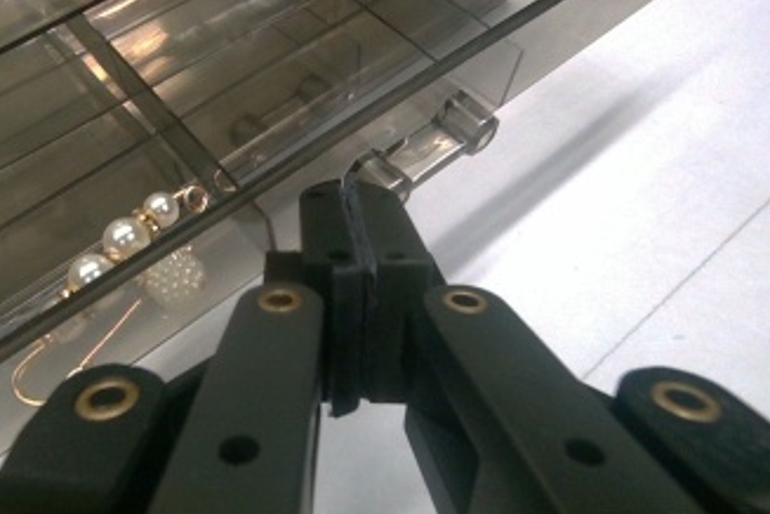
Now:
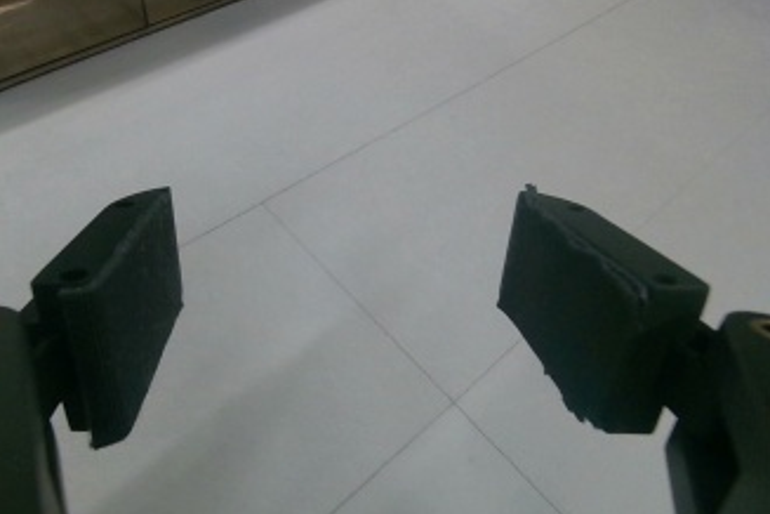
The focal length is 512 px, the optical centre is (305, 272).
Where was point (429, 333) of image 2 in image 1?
out of view
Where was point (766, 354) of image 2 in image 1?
on the gripper
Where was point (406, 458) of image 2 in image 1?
out of view
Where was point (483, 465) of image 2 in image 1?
out of view
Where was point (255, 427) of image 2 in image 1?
out of view
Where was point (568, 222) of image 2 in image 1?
on the gripper
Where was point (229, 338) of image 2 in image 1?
out of view
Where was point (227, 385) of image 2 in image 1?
out of view
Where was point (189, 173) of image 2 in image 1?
hidden
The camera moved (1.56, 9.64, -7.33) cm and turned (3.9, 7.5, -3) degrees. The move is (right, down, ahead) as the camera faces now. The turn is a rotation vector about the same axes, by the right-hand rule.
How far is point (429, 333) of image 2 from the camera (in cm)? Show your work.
Match in image 1: out of view, so can't triangulate
Depth by eye ≈ 15.9 cm
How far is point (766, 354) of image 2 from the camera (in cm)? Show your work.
Match in image 1: it moves with the camera, so can't triangulate
Depth by eye ≈ 6.5 cm
